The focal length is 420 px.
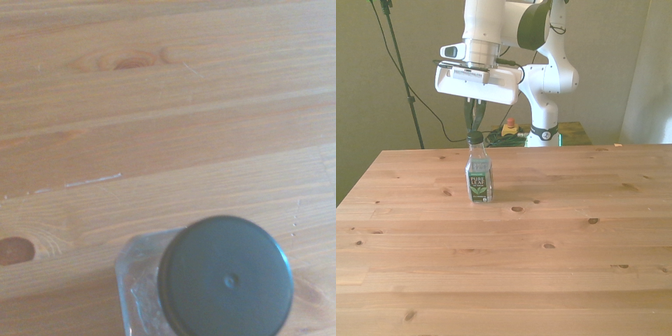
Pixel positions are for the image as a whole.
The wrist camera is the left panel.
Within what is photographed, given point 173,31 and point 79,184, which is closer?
point 79,184

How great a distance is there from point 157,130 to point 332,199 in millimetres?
155

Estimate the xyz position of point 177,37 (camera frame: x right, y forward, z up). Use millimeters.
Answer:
(8, 372, 114)

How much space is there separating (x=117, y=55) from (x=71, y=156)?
96 millimetres

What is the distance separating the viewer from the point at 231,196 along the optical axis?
1.095 ft

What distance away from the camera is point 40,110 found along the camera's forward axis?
0.336m

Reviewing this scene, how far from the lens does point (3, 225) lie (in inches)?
12.10

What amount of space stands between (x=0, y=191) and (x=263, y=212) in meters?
0.198

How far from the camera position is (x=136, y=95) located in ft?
1.150

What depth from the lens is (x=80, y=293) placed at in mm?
300

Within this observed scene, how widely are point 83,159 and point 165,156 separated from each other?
6.3 cm

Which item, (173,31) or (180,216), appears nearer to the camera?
(180,216)

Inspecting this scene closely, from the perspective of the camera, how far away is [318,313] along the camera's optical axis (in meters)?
0.314

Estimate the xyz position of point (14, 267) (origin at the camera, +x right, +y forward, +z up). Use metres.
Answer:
(-0.106, 0.300, -0.069)

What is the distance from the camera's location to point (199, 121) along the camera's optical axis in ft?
1.149

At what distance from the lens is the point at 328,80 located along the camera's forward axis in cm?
37.8

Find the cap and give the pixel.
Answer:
[223, 276]
